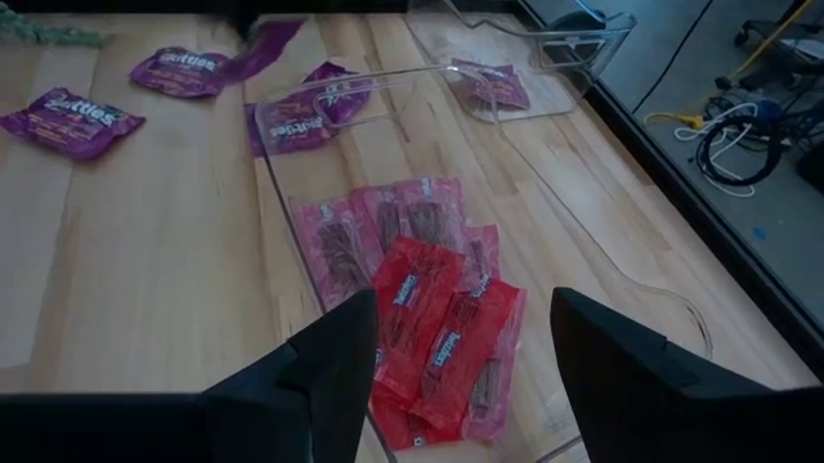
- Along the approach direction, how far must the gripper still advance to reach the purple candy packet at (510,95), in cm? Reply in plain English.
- Only counting the approach direction, the purple candy packet at (510,95) is forward of the fingertip plane by 40.6 cm.
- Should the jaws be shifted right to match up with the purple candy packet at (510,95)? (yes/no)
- Yes.
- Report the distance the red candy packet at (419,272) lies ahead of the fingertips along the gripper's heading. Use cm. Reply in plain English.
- Projected onto the approach axis, the distance from the fingertips to the red candy packet at (419,272) comes to 17.3 cm.
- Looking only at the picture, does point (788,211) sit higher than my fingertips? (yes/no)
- Yes.
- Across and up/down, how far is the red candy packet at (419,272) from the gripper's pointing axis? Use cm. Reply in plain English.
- To center the red candy packet at (419,272) on the tool axis, the gripper moves 0.8 cm left and 7.4 cm down.
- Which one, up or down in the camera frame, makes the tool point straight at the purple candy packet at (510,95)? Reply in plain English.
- To point straight at the purple candy packet at (510,95), the robot's hand shifts in its camera picture up.
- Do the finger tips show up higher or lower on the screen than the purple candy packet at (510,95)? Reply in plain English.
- In the picture, the finger tips appear lower than the purple candy packet at (510,95).
